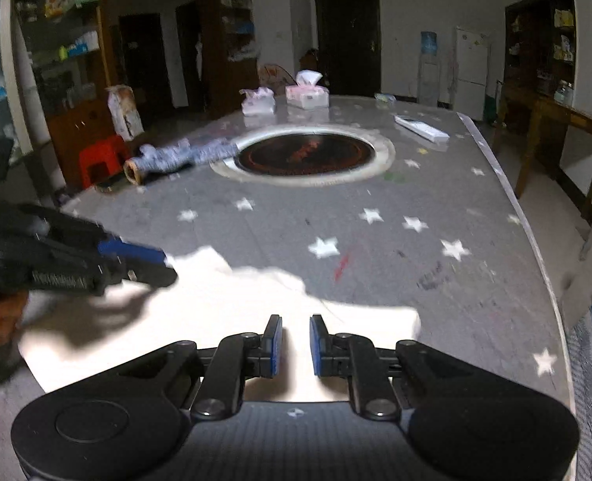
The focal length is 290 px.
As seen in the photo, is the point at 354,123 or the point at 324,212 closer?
the point at 324,212

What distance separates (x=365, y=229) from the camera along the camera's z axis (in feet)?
0.927

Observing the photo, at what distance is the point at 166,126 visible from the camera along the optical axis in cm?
371.4

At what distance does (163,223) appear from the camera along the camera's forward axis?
0.316m

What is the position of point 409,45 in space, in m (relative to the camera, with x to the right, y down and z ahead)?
(1.790, -3.110, 3.585)

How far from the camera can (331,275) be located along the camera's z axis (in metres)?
0.233

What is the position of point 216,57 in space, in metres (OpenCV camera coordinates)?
(-1.051, -2.461, 3.233)

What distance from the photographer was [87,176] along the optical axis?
5.320 ft

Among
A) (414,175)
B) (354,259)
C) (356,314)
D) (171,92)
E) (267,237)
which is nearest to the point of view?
(356,314)

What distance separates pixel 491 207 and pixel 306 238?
0.807 ft

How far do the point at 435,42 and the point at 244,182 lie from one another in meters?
4.742

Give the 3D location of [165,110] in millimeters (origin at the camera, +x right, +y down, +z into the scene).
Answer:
(-2179, -2192, 4189)

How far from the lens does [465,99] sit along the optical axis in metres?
3.388

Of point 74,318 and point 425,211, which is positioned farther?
point 425,211

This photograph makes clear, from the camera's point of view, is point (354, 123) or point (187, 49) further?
point (187, 49)

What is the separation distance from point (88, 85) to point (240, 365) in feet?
8.890

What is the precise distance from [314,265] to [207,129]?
0.577 meters

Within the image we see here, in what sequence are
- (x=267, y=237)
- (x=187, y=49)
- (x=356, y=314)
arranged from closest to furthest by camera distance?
(x=356, y=314)
(x=267, y=237)
(x=187, y=49)

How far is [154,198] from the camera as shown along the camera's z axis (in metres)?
0.375

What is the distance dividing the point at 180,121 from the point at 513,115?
4.810 metres

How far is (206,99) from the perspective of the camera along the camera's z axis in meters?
3.719

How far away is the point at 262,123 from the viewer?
0.658 meters

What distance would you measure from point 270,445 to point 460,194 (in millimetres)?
378
